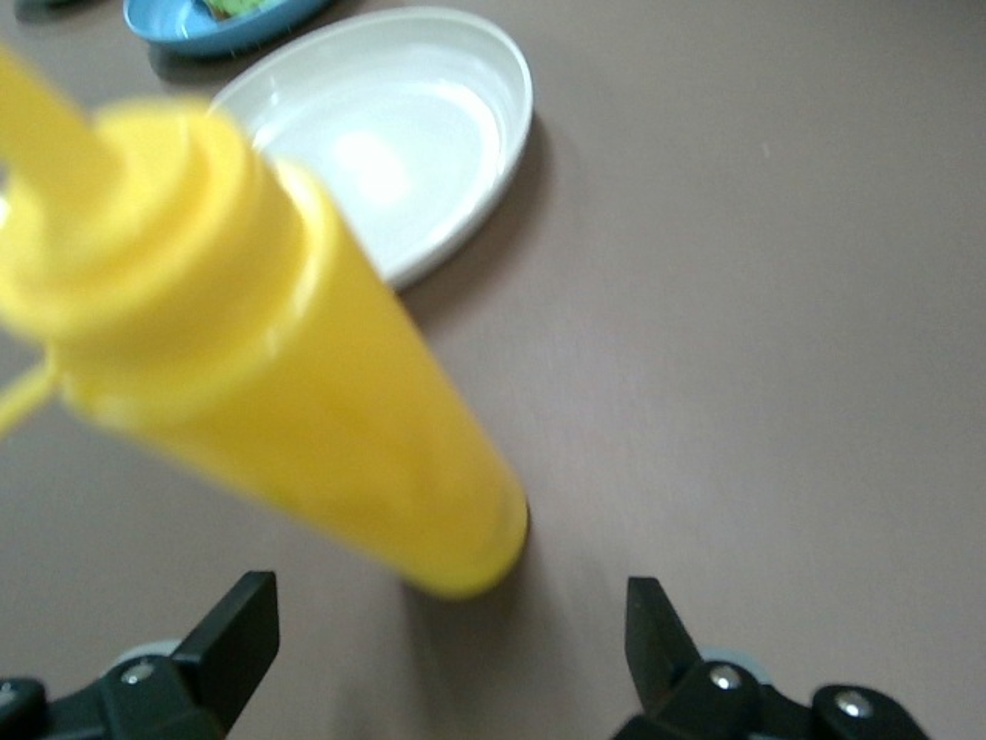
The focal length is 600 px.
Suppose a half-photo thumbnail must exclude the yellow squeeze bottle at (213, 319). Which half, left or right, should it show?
right
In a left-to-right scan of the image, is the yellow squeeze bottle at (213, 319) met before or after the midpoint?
before
